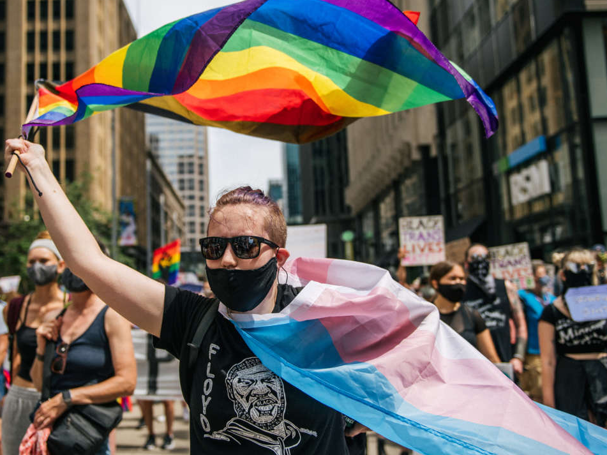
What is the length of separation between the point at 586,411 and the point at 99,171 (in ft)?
194

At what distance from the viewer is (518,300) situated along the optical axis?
729cm

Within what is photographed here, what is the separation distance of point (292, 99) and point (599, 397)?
3130 millimetres

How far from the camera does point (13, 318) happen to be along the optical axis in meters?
4.62

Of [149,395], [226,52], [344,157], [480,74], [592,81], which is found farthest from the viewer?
[344,157]

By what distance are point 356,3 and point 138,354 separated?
694cm

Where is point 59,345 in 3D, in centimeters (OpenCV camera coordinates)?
(-136, 66, 347)

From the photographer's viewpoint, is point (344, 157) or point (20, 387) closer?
point (20, 387)

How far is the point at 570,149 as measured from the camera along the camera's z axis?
15.0 metres

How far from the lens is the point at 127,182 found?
7481 centimetres

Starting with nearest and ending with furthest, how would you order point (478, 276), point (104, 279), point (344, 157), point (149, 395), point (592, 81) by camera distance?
point (104, 279), point (478, 276), point (149, 395), point (592, 81), point (344, 157)

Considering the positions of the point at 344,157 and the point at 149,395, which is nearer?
the point at 149,395

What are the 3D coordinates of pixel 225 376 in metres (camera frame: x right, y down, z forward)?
(-0.24, 0.46, 1.94)

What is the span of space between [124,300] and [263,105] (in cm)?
167

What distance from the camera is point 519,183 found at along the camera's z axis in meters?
17.9

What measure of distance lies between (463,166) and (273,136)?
64.4 feet

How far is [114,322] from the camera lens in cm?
350

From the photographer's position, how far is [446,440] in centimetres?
185

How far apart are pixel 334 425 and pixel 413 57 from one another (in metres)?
1.80

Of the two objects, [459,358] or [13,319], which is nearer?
[459,358]

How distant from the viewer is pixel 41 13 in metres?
62.8

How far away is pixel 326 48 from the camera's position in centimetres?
311

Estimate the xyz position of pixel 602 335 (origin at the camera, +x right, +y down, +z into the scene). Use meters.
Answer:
(2.19, 0.79, 4.76)
